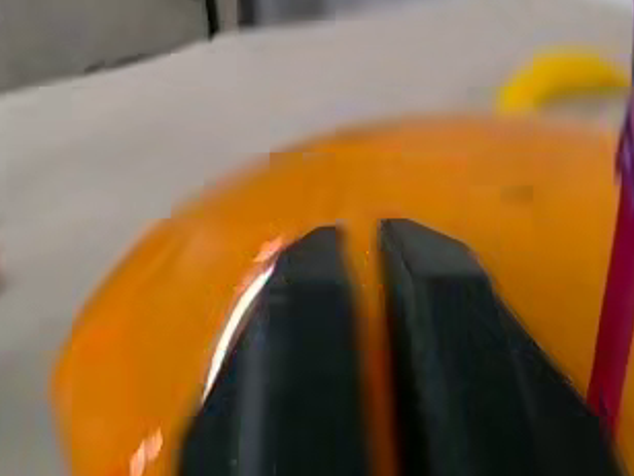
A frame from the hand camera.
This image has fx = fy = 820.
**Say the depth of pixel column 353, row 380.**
About 6.7cm.

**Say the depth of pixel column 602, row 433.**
About 6.5cm.

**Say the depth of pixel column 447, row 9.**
About 80.9cm.

